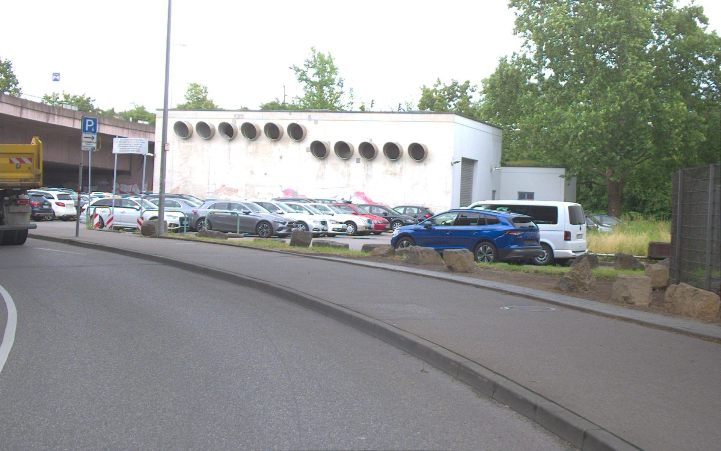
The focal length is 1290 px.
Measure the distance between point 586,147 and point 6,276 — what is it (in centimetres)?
5813

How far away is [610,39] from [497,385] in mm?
71499

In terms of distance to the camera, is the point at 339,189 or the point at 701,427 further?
the point at 339,189

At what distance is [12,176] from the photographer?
30802 millimetres

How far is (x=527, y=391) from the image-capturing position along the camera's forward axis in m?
9.19

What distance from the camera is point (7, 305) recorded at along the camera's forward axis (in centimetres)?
1730

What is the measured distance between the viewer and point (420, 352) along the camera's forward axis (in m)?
12.1

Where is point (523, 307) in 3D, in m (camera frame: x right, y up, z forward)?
(2.03, -1.06, 15.85)

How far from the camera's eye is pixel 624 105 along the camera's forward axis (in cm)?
7748

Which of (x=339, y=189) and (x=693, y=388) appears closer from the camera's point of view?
(x=693, y=388)

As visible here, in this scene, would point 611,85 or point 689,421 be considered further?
point 611,85

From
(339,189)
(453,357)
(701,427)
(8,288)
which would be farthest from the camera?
(339,189)

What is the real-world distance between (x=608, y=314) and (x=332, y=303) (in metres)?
3.39

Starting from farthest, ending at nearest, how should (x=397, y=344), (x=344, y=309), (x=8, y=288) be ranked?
(x=8, y=288)
(x=344, y=309)
(x=397, y=344)

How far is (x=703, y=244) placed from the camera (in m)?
22.4

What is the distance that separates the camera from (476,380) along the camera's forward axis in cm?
1038

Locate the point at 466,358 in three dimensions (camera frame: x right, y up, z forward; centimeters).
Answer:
(92, -116, 1090)

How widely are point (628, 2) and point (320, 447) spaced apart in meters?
74.4

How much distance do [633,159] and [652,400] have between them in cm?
7171

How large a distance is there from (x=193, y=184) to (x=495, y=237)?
1788 inches

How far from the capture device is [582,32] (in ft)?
257

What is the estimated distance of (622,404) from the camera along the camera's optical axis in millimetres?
8631

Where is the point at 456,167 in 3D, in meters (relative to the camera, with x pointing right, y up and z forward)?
(5.63, 3.04, 73.56)
